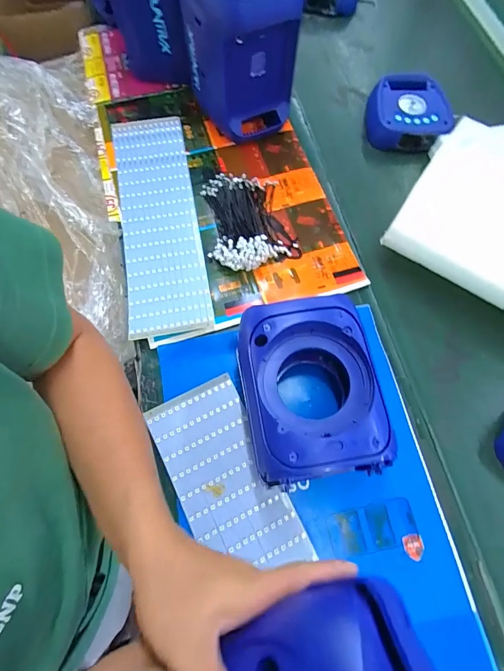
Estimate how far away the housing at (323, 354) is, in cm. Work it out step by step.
Edges: (297, 299), (331, 474)
Real size ≈ 24.1 cm
Apparent size = √((331 - 297)² + (474 - 299)²) = 178 px
Focal length ≈ 360 px
Depth = focal length · real size / apparent size = 360 · 24.1 / 178 = 48.7 cm
